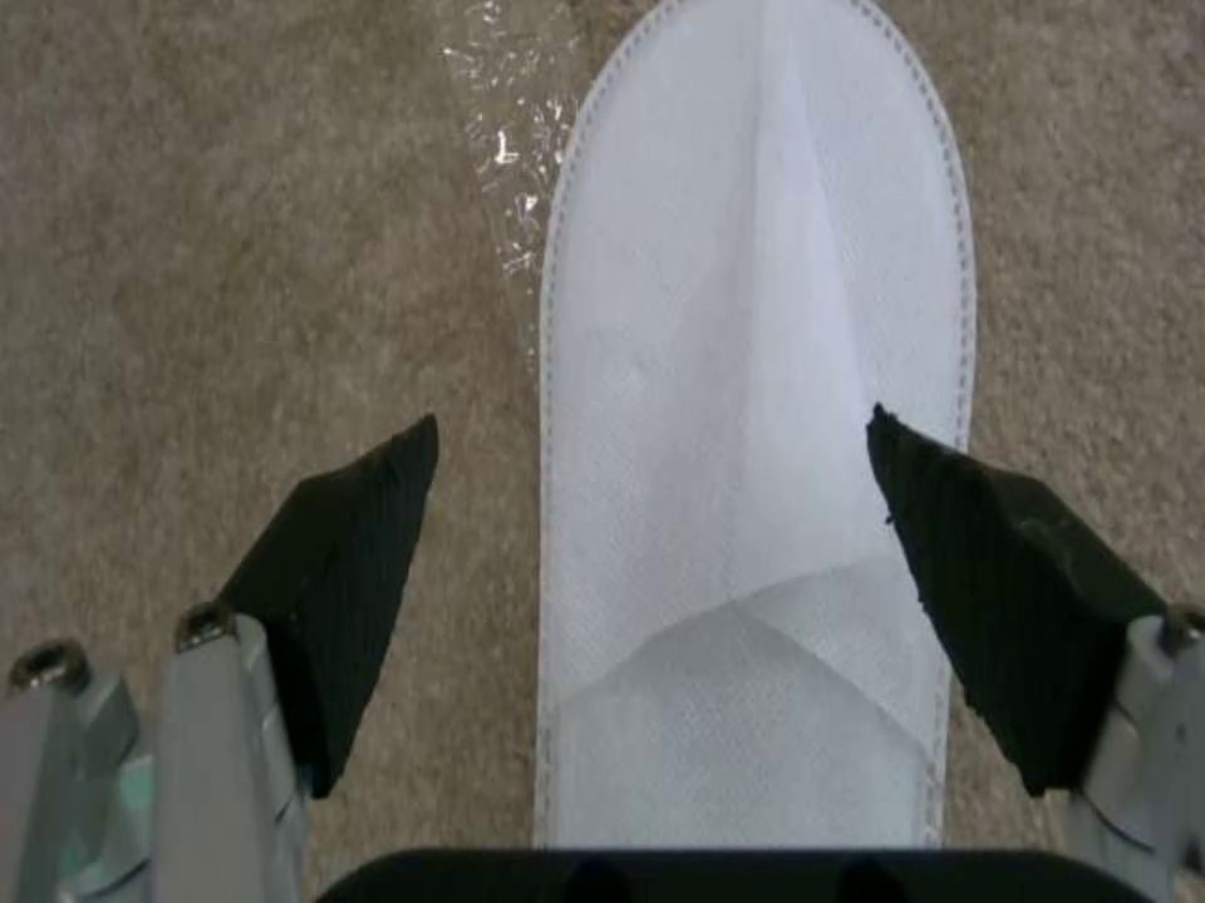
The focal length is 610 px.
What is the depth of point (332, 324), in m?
0.191
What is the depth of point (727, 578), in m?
0.154
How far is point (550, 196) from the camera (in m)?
0.188
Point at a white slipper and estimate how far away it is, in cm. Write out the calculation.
Location: (760, 271)
Edge pixels: (543, 421), (967, 425)
Span in the image = √((967 - 543)² + (425 - 421)²) = 424 px
Physical span ≈ 11.1 cm
Depth = focal length × physical span / span in the image = 610 × 11.1 / 424 = 16.0 cm
